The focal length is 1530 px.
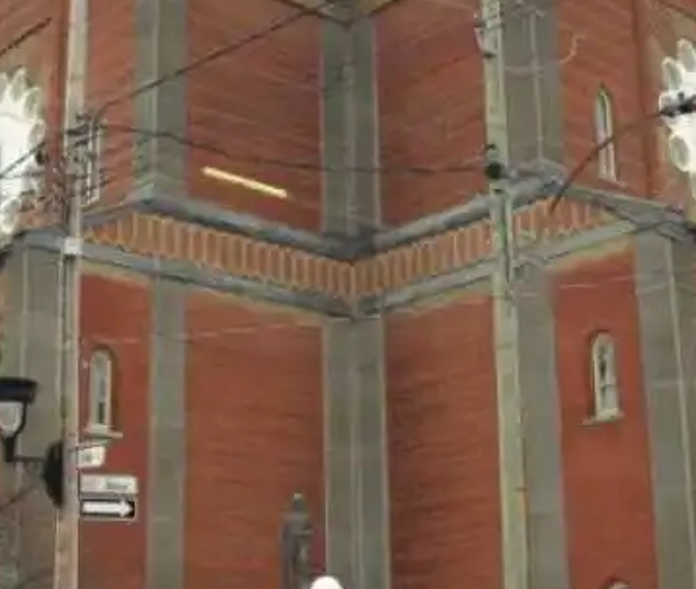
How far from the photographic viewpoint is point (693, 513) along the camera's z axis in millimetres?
28294

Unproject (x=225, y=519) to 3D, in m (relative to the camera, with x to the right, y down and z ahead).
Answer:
(-2.57, 4.72, 32.11)

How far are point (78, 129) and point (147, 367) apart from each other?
14420 mm

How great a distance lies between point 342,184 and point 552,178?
7.09 m

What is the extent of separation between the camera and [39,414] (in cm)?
2941

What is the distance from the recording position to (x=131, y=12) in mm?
35193

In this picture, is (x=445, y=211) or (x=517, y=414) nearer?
(x=517, y=414)

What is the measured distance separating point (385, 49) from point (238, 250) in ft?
23.3

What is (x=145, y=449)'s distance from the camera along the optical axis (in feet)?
103

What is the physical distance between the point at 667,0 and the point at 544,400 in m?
11.5

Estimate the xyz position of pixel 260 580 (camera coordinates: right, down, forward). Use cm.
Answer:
(-186, 605, 3240)

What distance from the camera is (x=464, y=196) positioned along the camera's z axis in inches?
1368

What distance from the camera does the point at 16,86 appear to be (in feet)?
127

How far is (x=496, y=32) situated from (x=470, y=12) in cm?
1781

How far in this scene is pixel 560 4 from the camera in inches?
1348

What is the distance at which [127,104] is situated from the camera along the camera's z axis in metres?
34.2

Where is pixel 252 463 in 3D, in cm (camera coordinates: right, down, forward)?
(-206, 364, 3312)

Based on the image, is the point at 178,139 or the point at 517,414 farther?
the point at 178,139

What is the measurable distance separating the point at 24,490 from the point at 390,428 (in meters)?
9.38

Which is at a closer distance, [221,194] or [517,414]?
[517,414]

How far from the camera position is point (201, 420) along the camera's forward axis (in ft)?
106
